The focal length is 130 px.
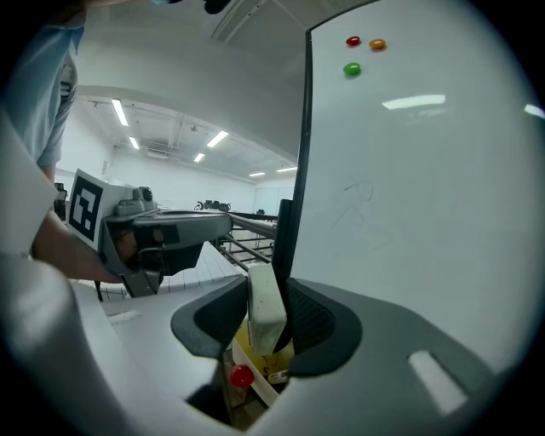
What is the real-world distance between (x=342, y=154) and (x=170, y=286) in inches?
29.28

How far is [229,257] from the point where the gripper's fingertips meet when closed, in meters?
1.462

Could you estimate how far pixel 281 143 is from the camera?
6.642 feet

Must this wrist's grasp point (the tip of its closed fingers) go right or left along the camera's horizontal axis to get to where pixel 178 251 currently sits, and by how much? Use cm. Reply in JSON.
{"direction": "left", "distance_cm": 11.2}

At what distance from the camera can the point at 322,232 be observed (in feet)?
0.547

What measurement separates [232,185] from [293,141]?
4.488 meters

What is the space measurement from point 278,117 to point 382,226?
7.995ft

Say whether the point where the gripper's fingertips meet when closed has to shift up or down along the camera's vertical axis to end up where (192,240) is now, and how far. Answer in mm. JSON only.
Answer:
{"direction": "up", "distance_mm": 29}

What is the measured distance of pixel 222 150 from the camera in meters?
4.932

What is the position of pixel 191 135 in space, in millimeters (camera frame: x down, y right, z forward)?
(-3089, -3033, 3938)

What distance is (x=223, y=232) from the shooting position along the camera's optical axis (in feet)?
0.465

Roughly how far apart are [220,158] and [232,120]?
442.3cm

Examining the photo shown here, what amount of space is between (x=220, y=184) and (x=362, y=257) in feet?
20.783

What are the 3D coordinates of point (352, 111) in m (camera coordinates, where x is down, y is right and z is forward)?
(-0.147, 0.112, 0.130)

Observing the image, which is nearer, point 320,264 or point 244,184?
point 320,264

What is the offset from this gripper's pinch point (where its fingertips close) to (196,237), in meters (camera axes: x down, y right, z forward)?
(-0.032, -0.070, 0.015)

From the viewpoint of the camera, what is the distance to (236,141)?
4.269m

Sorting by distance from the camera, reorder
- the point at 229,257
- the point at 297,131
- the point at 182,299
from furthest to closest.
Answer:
the point at 297,131 → the point at 229,257 → the point at 182,299

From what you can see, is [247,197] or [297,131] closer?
[297,131]

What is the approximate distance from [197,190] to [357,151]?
628.7 cm

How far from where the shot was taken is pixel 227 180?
5.861 meters

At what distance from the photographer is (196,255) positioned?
0.157 meters

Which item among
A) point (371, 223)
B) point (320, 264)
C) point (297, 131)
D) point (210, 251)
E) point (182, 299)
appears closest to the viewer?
point (371, 223)

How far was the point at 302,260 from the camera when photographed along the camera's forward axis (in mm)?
187

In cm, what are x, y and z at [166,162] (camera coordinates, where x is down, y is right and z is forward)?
(-239.6, -456.2, 444.1)

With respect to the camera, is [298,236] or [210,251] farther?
[210,251]

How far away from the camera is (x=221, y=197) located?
5.866 m
